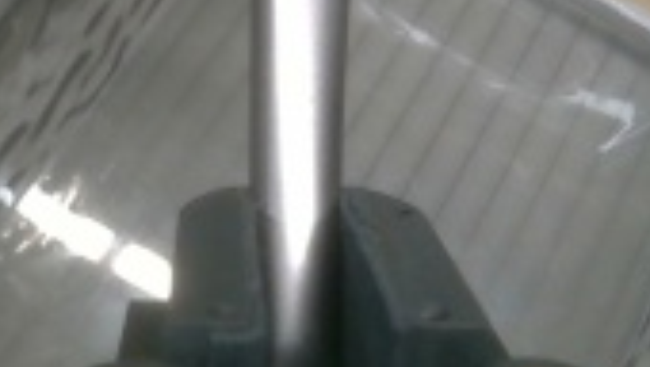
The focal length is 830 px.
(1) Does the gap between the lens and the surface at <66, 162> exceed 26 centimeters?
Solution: no
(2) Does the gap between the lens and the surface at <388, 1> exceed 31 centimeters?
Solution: no
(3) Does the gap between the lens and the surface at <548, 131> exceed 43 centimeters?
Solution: no
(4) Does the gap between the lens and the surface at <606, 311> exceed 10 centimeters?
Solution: yes
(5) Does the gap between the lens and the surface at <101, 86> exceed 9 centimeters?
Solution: yes
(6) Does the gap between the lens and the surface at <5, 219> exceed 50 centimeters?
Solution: no
